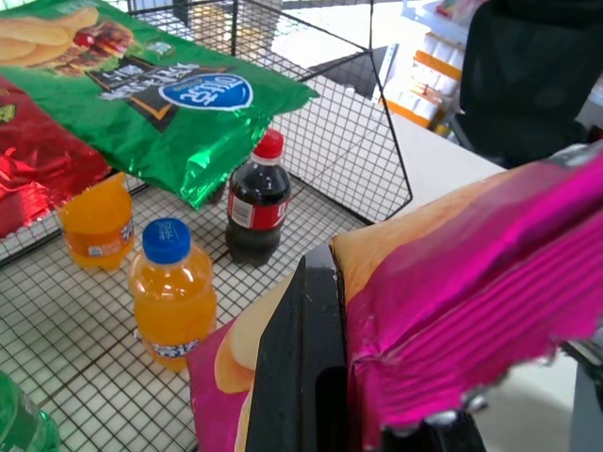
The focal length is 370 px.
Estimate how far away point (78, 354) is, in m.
0.313
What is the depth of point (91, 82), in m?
0.204
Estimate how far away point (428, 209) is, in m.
0.081
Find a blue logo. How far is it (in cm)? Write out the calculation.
Position in the image: (203, 91)
Edge pixels: (159, 92), (252, 92)
Size in the image = 252 − 159 = 93 px
True size ≈ 5.1 cm
Depth = focal length × true size / size in the image = 370 × 5.1 / 93 = 20.3 cm
